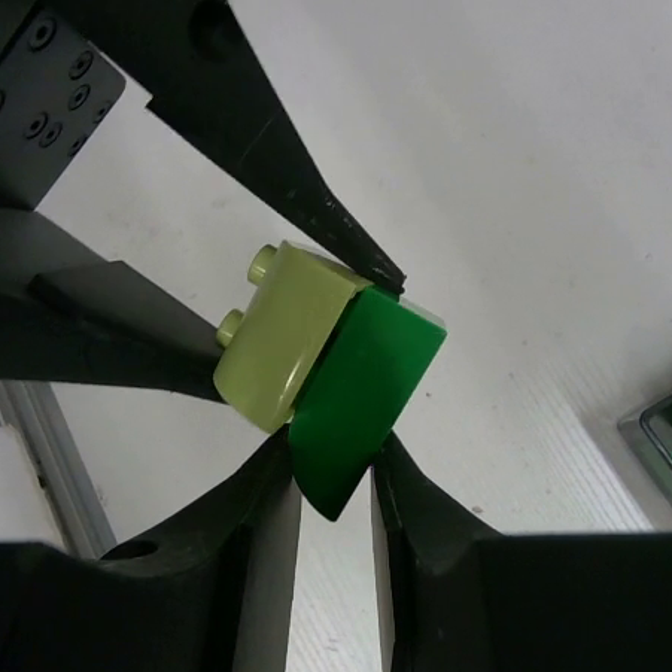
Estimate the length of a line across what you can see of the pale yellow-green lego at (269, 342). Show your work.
True span: about 3.4 cm
Opposite edges: (232, 406), (321, 256)
Apparent span = sqrt((321 - 232)^2 + (406 - 256)^2) = 174 px
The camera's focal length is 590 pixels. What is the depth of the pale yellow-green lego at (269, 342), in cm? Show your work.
Distance = focal length * true span / apparent span = 590 * 3.4 / 174 = 11.5 cm
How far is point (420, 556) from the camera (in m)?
0.07
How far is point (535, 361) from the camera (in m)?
0.34
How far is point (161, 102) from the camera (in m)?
0.09
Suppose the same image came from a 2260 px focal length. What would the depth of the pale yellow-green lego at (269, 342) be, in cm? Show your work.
Distance = focal length * true span / apparent span = 2260 * 3.4 / 174 = 44.2 cm
